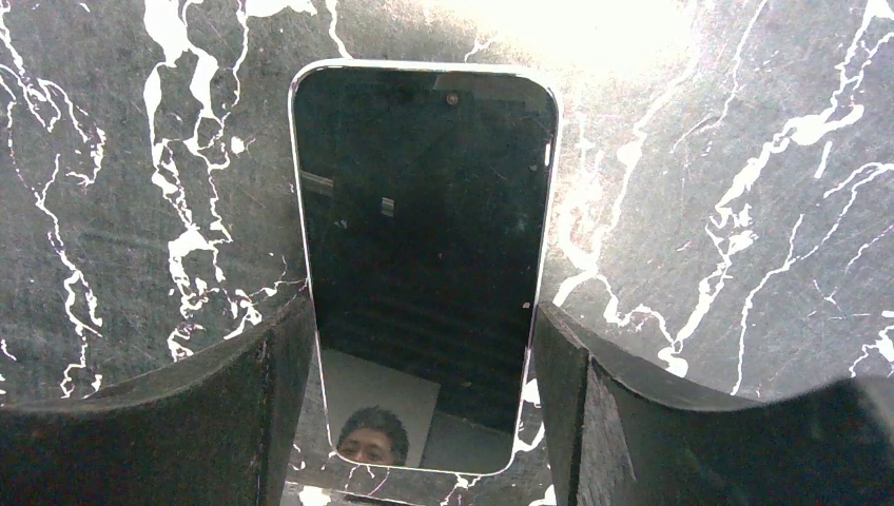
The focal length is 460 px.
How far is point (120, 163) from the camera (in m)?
0.143
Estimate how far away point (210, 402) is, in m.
0.080
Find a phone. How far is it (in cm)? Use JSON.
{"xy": [423, 137], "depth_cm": 12.1}
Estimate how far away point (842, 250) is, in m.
0.160
